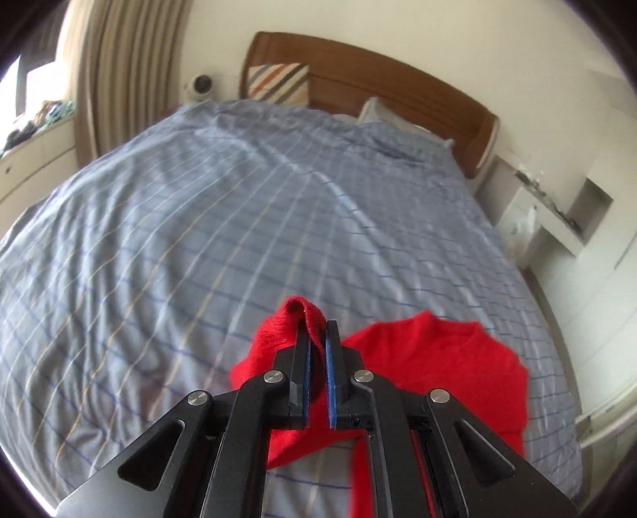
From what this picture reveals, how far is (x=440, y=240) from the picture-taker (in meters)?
0.62

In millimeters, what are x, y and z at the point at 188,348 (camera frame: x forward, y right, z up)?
(255, -151, -101)

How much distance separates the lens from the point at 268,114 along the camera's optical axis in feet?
3.05

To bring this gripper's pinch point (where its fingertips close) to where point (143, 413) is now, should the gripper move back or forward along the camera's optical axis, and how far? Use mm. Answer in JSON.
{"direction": "forward", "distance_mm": 52}

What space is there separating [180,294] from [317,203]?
38.0 centimetres

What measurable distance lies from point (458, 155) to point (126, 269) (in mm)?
1830

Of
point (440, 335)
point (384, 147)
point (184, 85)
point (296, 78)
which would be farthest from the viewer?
point (184, 85)

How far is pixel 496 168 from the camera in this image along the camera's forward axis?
4.590 ft

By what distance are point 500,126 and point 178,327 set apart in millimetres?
2144

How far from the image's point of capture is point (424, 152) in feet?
3.75

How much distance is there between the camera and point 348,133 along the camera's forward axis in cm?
105.1

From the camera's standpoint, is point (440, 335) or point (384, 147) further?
point (384, 147)

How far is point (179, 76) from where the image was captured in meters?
1.36

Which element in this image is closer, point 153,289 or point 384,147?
point 153,289

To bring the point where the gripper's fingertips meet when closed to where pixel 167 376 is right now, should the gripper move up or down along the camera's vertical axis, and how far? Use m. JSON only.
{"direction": "down", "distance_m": 0.095}

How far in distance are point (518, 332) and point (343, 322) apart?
1.524 ft

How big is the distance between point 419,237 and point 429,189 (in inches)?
17.36

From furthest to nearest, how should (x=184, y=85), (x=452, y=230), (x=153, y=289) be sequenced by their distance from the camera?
1. (x=184, y=85)
2. (x=452, y=230)
3. (x=153, y=289)

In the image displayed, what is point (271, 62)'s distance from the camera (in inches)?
46.66

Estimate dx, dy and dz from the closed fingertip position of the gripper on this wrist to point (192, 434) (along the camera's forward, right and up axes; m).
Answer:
(-0.086, -0.030, -0.007)

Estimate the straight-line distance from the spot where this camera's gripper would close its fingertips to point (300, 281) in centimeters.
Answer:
25.1

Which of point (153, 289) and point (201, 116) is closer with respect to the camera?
point (153, 289)

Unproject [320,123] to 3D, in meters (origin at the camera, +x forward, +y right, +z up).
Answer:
(1.023, 0.027, 0.662)

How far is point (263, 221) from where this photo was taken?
46.6cm

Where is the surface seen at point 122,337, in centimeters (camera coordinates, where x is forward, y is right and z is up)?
(23.0, -24.2, -9.2)

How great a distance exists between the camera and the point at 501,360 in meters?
0.35

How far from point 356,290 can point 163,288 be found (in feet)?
0.98
